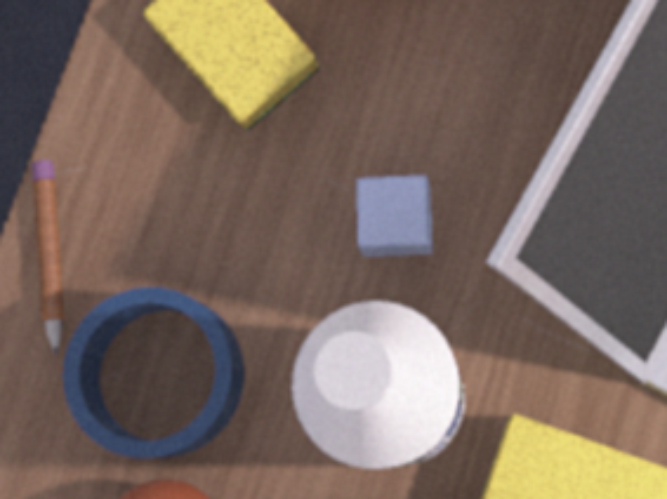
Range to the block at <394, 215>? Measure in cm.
Somewhere near 87.4 cm.

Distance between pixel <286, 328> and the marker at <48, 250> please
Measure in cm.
The distance is about 14.7 cm.

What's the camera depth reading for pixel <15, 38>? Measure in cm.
Somewhere near 157.7 cm.

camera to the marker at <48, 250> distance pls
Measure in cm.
Its depth is about 92.1 cm.

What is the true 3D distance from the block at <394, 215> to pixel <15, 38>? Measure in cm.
Straight line: 81.2 cm.

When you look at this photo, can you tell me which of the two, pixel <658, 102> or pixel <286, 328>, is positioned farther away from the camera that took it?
Farther: pixel <286, 328>

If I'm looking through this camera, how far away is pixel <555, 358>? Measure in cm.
89.5 cm, roughly.

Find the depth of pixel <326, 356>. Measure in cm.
It's roughly 60.6 cm from the lens.

